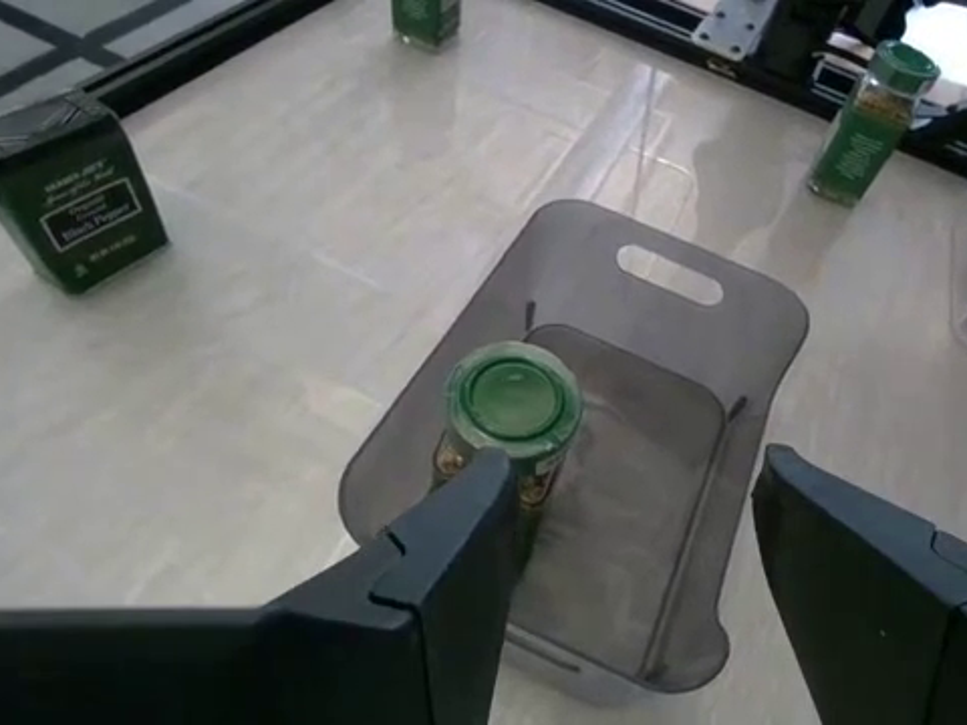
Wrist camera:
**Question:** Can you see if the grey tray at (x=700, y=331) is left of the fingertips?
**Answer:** nope

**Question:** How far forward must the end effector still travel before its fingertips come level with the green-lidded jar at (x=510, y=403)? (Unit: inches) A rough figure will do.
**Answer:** 4in

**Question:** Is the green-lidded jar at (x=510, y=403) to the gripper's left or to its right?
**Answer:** left

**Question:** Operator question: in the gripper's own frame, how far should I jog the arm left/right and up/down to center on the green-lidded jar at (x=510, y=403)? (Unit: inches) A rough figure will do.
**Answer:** left by 1in, down by 1in

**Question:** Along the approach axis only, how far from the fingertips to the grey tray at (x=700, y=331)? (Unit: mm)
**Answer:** 233mm

